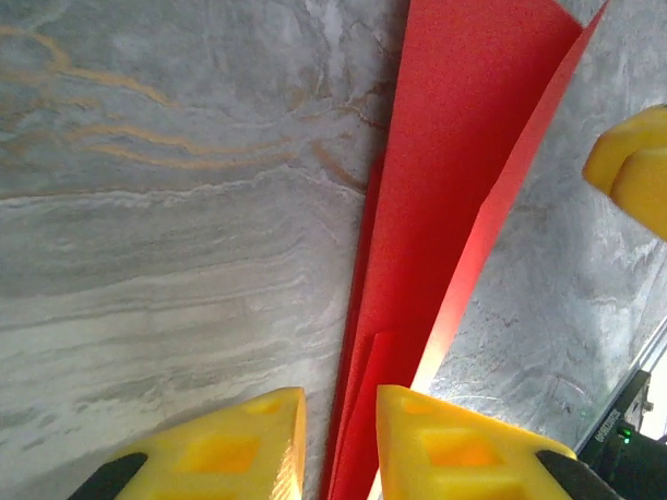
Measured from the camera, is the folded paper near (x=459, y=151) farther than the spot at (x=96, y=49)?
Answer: yes
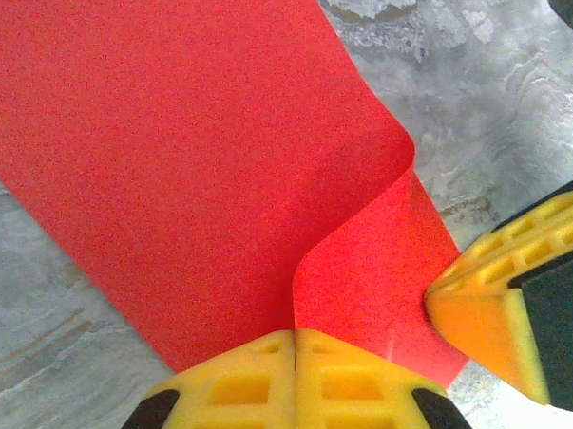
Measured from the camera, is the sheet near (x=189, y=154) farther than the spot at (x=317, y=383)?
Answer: yes
